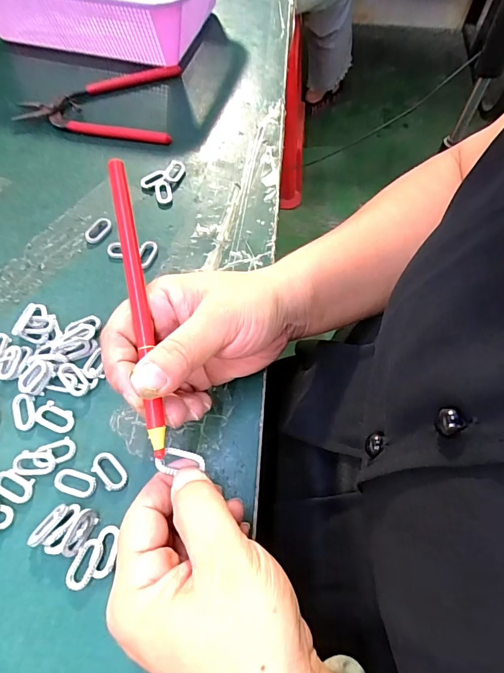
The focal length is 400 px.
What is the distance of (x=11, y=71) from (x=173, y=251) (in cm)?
31.3

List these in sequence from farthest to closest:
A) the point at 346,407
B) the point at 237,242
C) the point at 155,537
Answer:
the point at 237,242 → the point at 346,407 → the point at 155,537

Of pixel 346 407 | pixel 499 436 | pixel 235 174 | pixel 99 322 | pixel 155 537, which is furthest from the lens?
pixel 235 174

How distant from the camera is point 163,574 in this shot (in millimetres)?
163

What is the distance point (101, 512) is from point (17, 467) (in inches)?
2.32

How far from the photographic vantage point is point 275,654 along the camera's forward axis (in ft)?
0.465

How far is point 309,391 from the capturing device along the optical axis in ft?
0.995

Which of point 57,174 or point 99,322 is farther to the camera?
point 57,174

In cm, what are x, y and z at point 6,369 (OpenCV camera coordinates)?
(-16.2, 2.2, 26.9)

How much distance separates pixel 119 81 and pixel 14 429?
35.1cm

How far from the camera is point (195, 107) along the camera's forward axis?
40.8 centimetres

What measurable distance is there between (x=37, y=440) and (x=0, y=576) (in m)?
0.073

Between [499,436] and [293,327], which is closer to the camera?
[499,436]

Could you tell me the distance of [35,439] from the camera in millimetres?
250

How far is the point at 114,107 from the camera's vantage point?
40.0 cm

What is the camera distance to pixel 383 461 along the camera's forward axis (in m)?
0.163

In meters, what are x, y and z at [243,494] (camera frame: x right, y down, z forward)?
(-0.005, 0.093, 0.234)

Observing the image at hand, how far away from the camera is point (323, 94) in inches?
57.28

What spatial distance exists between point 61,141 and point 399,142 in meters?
1.464

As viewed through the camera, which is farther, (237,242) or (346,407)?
(237,242)

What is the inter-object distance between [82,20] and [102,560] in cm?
46.4

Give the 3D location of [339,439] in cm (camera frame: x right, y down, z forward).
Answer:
(5.3, 6.3, 24.1)

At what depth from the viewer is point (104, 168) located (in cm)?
35.8
